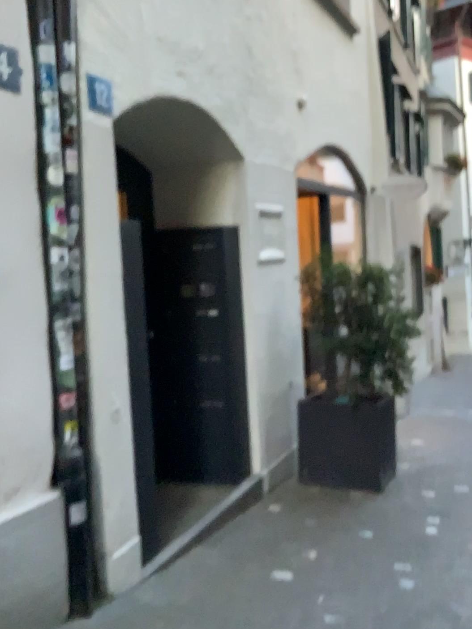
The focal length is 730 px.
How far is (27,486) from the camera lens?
281 centimetres

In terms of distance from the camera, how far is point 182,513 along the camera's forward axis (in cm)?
426

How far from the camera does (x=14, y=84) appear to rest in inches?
108

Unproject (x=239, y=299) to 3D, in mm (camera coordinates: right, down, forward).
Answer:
(24, -103, 4808)

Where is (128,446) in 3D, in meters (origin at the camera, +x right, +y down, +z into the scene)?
(-0.50, 0.62, 3.43)

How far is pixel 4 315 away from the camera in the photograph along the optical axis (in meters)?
2.70

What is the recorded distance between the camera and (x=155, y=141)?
14.7ft

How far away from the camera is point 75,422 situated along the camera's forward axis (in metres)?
3.06

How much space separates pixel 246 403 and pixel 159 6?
2.51 m

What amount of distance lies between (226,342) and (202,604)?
6.35 ft

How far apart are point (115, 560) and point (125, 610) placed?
301mm

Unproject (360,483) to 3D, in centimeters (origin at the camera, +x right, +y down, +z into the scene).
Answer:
(86, 116, 502)

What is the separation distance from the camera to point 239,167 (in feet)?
15.6

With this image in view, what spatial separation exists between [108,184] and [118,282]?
1.44 feet

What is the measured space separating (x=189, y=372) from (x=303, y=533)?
125 centimetres

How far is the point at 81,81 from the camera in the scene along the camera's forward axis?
121 inches

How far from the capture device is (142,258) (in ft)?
15.8

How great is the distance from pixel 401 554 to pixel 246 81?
3.06 metres
